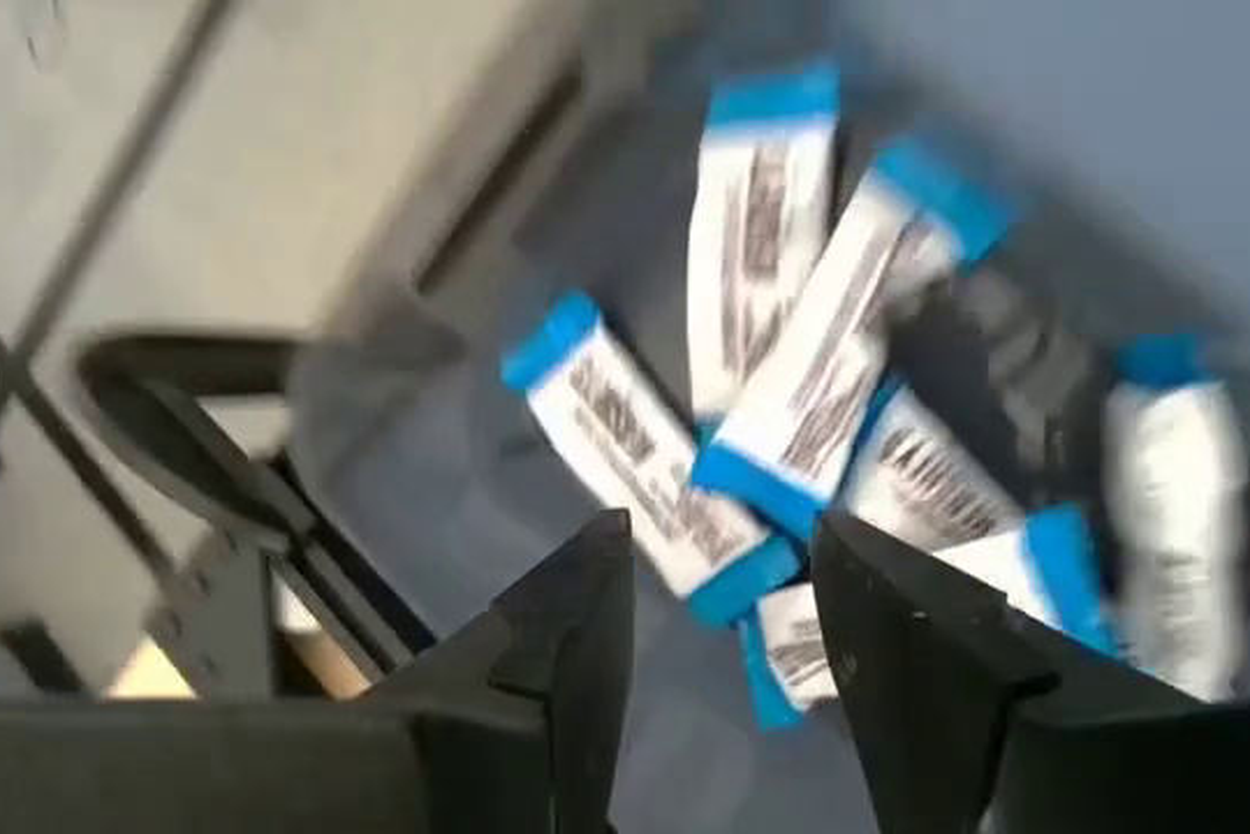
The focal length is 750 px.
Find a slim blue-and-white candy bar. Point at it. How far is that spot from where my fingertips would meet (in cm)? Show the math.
Where the fingertips would meet: at (730, 556), depth: about 11.0 cm
Slim blue-and-white candy bar: at (621, 439), depth: about 19.4 cm
Ahead = object depth - fingertip depth = 19.4 - 11.0 = 8.4 cm
Right of the fingertips: about -2.0 cm
Down from the fingertips: about -1.5 cm
Distance = sqrt(ahead^2 + right^2 + down^2) = sqrt(8.4^2 + (-2.0)^2 + (-1.5)^2) = 8.8 cm
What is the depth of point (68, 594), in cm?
152.3
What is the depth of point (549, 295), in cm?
20.5
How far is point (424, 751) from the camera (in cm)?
3.4
